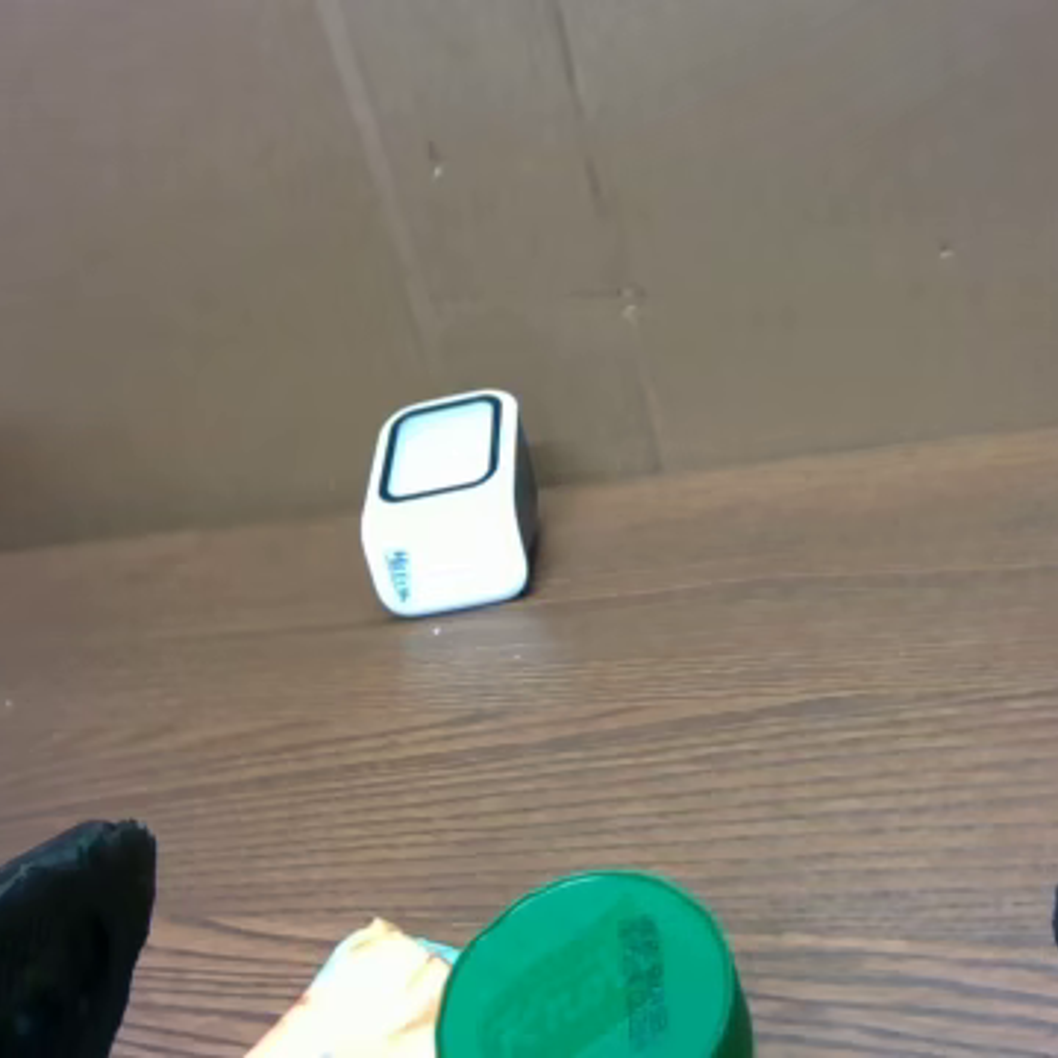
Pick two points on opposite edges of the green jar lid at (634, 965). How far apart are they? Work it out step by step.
Actual size ~ 6.2 cm
Endpoints: (456, 965), (733, 965)
Size in pixels = 733 - 456 = 277 px
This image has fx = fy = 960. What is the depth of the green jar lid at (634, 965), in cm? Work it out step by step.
Depth = focal length * actual size / size in pixels = 960 * 6.2 / 277 = 21.5 cm
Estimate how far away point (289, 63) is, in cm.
58.5
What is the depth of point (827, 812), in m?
0.34
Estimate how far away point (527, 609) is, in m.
0.52
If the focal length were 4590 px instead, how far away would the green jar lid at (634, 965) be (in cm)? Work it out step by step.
Depth = focal length * actual size / size in pixels = 4590 * 6.2 / 277 = 102.7 cm
